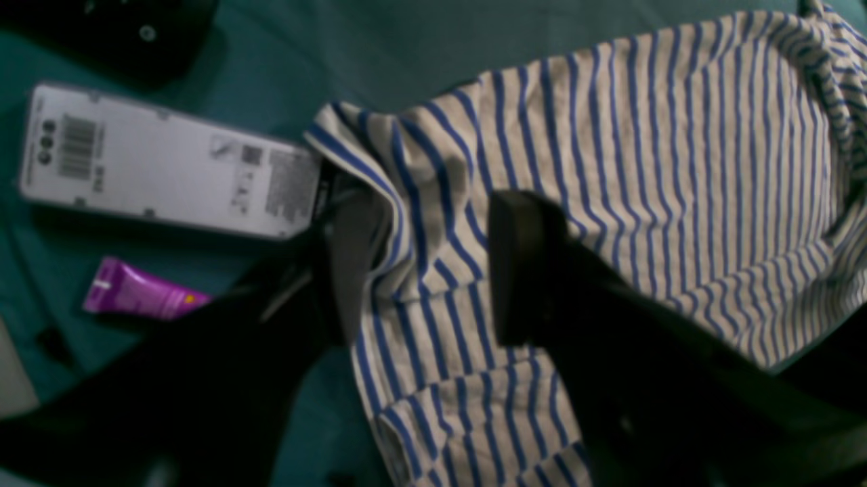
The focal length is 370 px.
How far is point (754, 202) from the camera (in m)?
0.331
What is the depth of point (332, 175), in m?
0.183
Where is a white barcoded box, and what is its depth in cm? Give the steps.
Location: (170, 176)
Opposite edges: (159, 223), (179, 112)
Span in the image = sqrt((179 - 159)^2 + (223 - 112)^2) = 113 px
Physical span ≈ 4.8 cm
Depth = focal length * physical span / span in the image = 370 * 4.8 / 113 = 15.7 cm
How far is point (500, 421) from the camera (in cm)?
26.9
